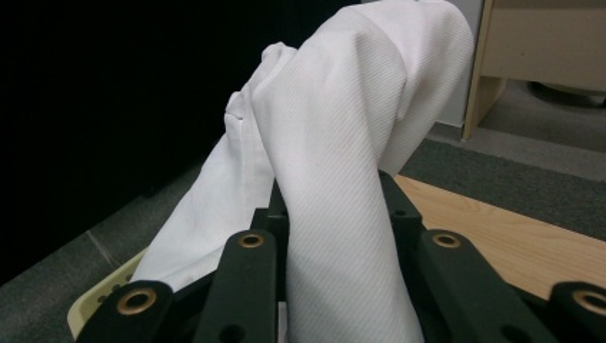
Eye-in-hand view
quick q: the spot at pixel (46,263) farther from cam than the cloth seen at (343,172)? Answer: yes
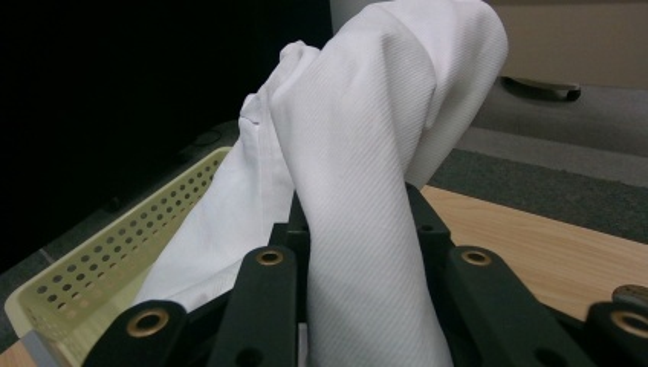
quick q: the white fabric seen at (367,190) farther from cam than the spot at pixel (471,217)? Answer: no
